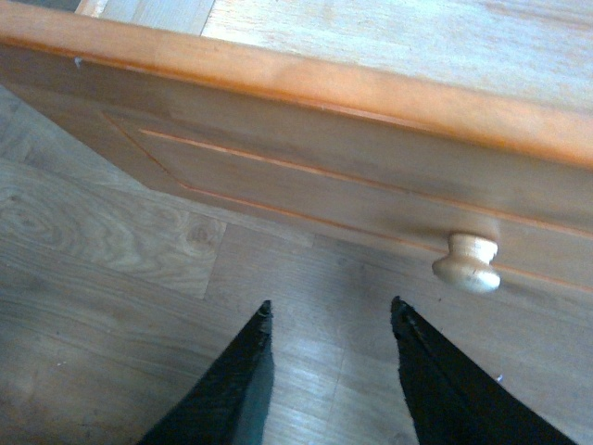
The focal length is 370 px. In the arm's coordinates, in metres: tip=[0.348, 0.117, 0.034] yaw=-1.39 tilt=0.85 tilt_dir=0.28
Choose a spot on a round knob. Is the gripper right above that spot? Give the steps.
Round knob: at (468, 262)
Spot straight below the gripper: (333, 340)
Offset right in the picture ≈ 0.054 m
Offset up in the picture ≈ 0.022 m
Picture right, in the arm's axes = (cos(yaw), sin(yaw)) = (cos(-1.39), sin(-1.39)) = (0.180, -0.984)
Picture up, in the arm's axes = (-sin(yaw), cos(yaw)) = (0.984, 0.180)
Move = offset right * picture right + offset up * picture up = 0.054 * (0.180, -0.984) + 0.022 * (0.984, 0.180) = (0.031, -0.049) m
Goal = tip + move = (0.348, 0.117) + (0.031, -0.049) = (0.379, 0.068) m
Distance to move = sqrt(0.031^2 + (-0.049)^2) = 0.058 m
Lined up (within 0.02 m)? 0.058 >= 0.02, so no
